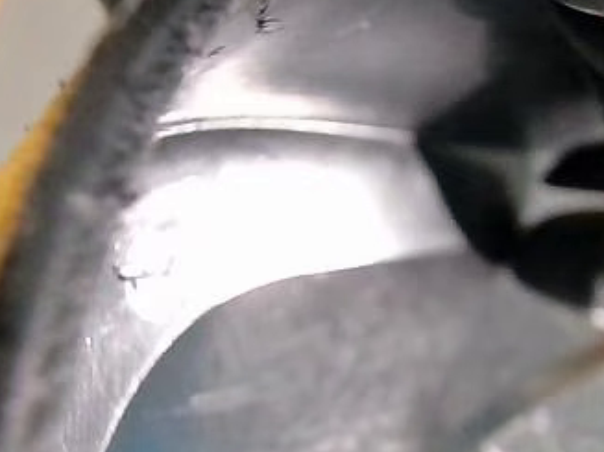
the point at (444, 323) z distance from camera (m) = 0.105
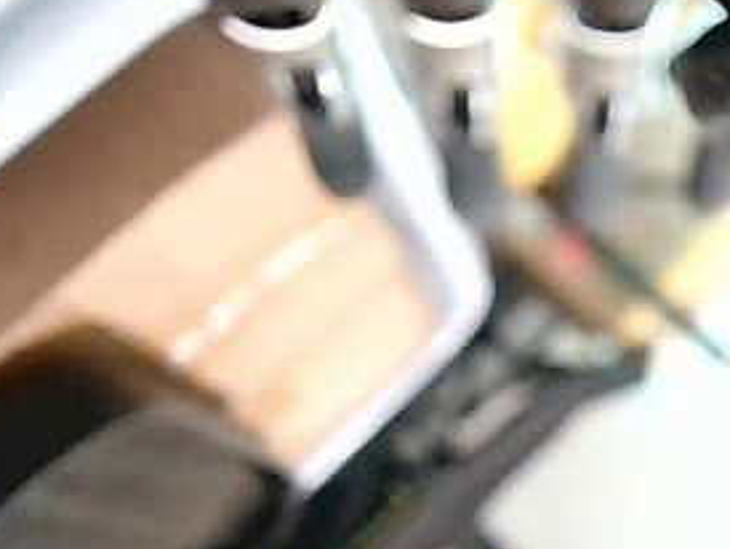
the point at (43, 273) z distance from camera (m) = 0.253
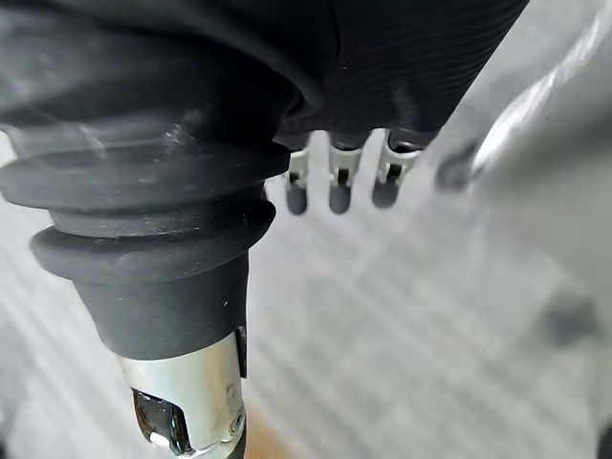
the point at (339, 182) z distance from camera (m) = 0.177
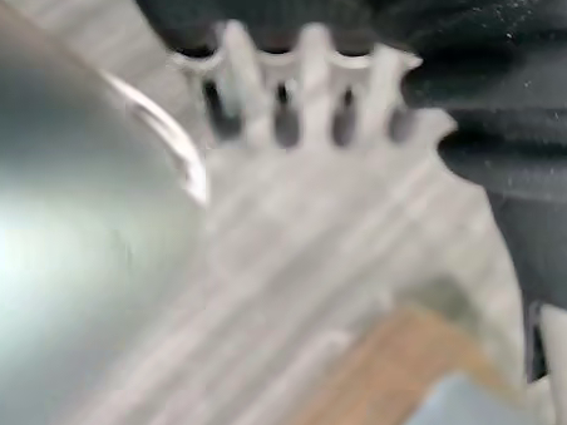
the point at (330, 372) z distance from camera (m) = 0.615
